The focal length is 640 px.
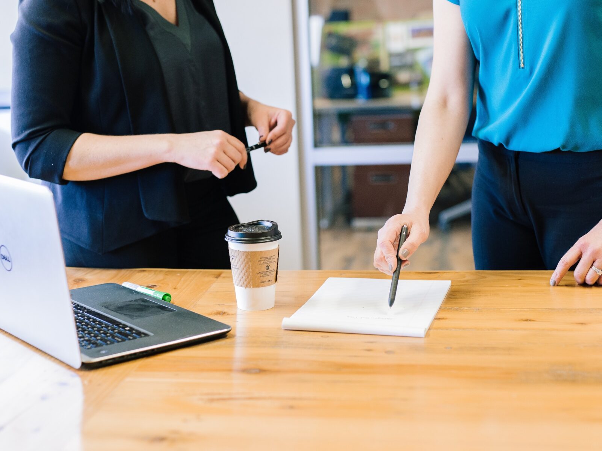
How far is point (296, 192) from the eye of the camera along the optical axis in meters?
2.91

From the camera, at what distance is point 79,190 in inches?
55.5

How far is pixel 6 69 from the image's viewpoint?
2938 millimetres

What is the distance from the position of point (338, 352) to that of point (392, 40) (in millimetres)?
2305

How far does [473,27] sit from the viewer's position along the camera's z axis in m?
1.26

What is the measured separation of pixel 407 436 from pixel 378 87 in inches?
98.1

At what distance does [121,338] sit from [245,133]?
850mm

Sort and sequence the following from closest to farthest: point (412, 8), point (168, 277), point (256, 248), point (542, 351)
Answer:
point (542, 351), point (256, 248), point (168, 277), point (412, 8)

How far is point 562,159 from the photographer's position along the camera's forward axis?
4.08 ft

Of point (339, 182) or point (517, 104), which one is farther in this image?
point (339, 182)

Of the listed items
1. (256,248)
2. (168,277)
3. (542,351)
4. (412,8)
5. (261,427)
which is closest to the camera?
(261,427)

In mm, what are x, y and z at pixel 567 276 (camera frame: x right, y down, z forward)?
(499, 95, 1206)

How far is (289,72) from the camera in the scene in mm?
2816

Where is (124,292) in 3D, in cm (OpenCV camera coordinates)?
(-32, 12, 117)

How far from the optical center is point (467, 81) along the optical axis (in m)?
1.37

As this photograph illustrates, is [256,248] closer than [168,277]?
Yes

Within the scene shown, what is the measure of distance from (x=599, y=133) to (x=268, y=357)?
0.76 m

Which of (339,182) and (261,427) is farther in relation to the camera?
(339,182)

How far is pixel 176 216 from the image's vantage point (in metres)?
1.40

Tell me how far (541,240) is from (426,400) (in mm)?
689

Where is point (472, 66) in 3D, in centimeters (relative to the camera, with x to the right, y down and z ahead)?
(36, -34, 137)

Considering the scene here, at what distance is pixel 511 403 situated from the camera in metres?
0.74

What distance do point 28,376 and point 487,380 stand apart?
597 mm
